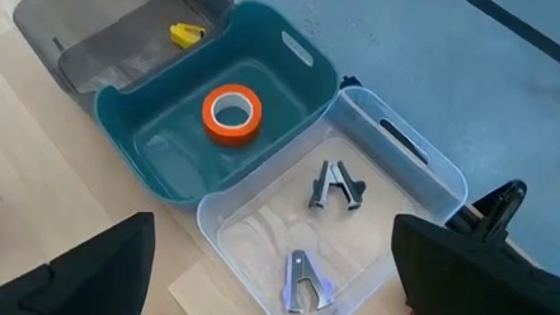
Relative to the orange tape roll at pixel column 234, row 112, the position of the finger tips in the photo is lower.
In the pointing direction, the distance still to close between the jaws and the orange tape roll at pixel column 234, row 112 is 33.2 cm.
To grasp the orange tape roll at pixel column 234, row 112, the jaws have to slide left.
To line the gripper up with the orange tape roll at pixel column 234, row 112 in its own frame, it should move 1.6 cm to the left and 5.0 cm down.
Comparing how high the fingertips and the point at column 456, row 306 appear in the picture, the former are higher.
